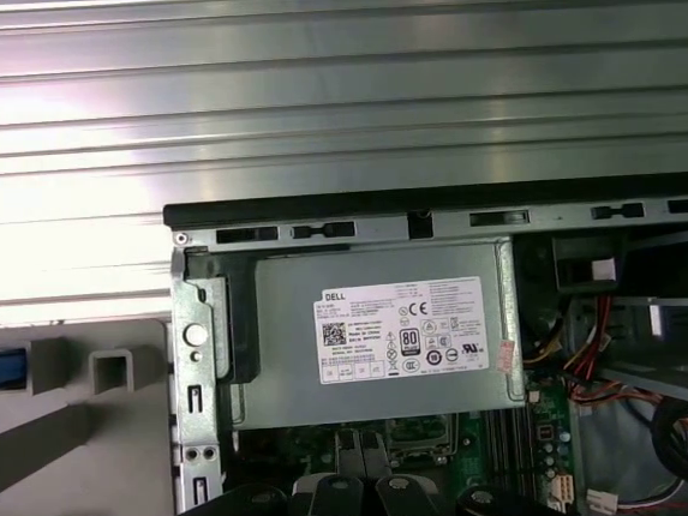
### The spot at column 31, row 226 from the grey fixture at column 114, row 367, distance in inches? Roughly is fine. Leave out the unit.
5

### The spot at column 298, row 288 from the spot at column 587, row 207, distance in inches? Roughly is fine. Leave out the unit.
5

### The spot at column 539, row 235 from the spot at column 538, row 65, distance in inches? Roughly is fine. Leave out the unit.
9

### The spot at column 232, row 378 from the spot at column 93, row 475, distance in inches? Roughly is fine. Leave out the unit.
9

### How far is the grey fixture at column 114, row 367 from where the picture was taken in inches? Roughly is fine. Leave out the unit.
13

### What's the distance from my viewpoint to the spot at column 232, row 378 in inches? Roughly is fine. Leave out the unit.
8

